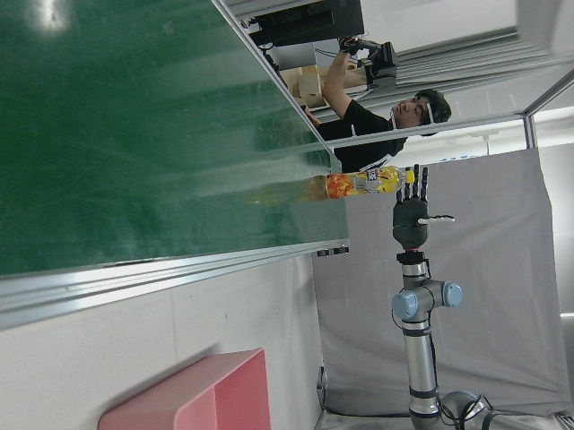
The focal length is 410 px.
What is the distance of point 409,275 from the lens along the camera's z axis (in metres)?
1.331

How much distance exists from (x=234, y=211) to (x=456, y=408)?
3.937 feet

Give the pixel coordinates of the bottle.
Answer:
(363, 184)

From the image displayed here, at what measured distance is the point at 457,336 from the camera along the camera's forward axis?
5.418 ft

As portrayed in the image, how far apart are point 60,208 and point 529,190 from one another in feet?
5.808

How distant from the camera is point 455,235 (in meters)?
1.670

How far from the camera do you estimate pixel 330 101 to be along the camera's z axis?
1.929m

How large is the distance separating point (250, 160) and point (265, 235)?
92 millimetres

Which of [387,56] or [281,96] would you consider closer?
[281,96]

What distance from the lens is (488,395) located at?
5.292 feet

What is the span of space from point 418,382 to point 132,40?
125.7cm

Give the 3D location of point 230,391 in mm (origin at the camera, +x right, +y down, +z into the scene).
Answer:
(-107, 328, 765)

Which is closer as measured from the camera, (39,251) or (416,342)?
(39,251)

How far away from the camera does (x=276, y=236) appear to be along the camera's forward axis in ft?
1.813

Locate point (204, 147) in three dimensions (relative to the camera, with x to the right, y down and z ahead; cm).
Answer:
(-7.1, -5.7, 34.7)

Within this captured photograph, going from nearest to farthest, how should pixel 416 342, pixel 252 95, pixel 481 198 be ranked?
pixel 252 95 < pixel 416 342 < pixel 481 198

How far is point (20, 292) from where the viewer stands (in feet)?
0.533

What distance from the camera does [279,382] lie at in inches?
46.22
